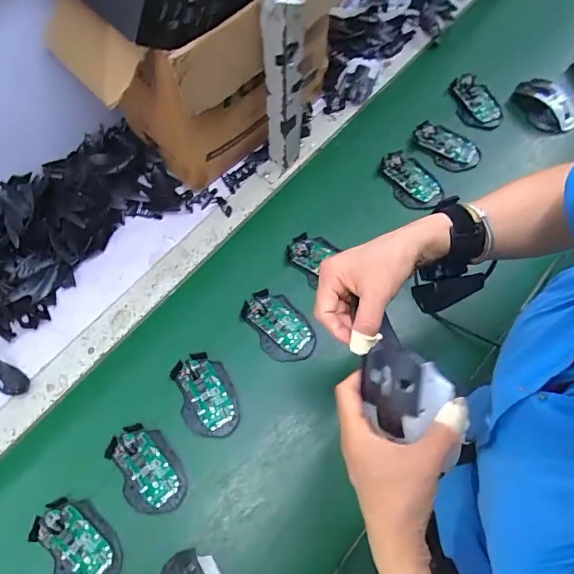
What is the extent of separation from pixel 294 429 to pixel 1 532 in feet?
1.232

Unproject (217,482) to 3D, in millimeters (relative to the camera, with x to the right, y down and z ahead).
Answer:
(-86, 243, 544)

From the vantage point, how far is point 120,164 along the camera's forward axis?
70.6cm

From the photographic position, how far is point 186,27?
0.513 m

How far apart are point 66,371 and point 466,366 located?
554 millimetres

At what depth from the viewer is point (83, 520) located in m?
0.522

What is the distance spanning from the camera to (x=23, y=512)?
528 mm

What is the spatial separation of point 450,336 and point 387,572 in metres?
0.385

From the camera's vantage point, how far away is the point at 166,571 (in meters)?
0.504

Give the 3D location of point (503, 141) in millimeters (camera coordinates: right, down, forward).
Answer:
(369, -248, 783)

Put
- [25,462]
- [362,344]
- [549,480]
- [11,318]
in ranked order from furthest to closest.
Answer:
1. [11,318]
2. [25,462]
3. [362,344]
4. [549,480]

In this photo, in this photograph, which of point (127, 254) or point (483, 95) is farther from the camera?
point (483, 95)

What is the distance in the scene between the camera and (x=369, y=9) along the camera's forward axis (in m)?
0.854

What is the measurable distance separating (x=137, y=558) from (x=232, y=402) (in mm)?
210

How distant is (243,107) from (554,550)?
606mm

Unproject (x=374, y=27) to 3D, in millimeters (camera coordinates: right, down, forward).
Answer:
(163, -486, 861)

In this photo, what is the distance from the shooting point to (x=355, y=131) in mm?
790

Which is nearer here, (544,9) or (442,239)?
(442,239)

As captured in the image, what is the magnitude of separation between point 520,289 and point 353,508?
1.253ft

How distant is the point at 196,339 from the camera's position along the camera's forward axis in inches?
24.31

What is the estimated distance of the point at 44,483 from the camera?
21.30 inches

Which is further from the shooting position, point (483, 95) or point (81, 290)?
point (483, 95)

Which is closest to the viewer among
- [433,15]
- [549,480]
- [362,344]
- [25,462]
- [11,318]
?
[549,480]
